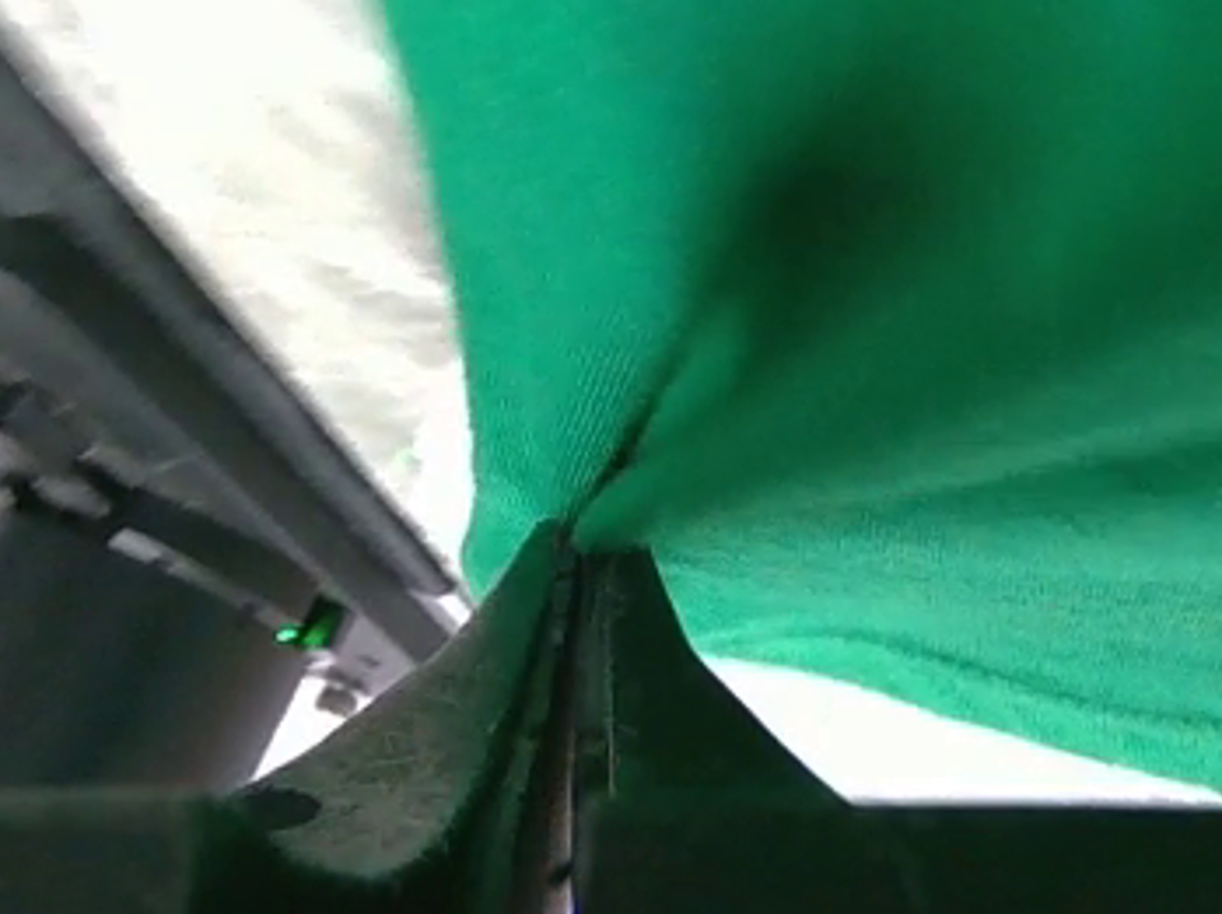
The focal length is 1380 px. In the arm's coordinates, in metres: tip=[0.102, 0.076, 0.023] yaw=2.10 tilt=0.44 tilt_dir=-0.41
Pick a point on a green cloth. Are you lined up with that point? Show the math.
Green cloth: at (1066, 50)
Going straight down, the gripper lands at: (633, 442)
Error right in the image ≈ 0.028 m
Error up in the image ≈ 0.077 m
Image right, in the arm's axes = (cos(yaw), sin(yaw)) = (cos(2.10), sin(2.10)) = (-0.505, 0.863)
Image up, in the arm's axes = (-sin(yaw), cos(yaw)) = (-0.863, -0.505)
Move = error right · image right + error up · image up = 0.028 · (-0.505, 0.863) + 0.077 · (-0.863, -0.505) = (-0.081, -0.015) m
Target = tip + move = (0.102, 0.076) + (-0.081, -0.015) = (0.021, 0.061) m
Distance to move = √((-0.081)² + (-0.015)²) = 0.082 m
Lined up (within 0.02 m)? 0.082 ≥ 0.02, so no
